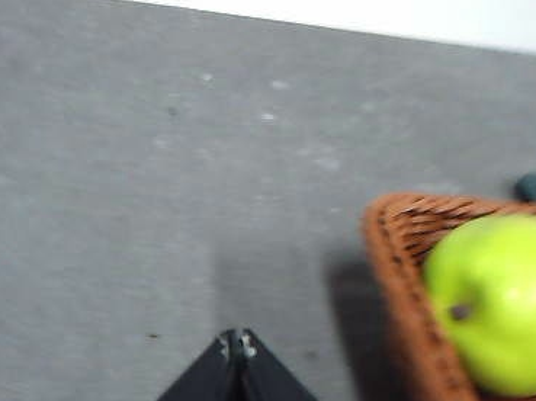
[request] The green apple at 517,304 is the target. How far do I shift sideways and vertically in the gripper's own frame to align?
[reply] right 10.2 cm, then down 4.4 cm
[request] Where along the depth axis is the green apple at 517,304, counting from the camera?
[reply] 24.4 cm
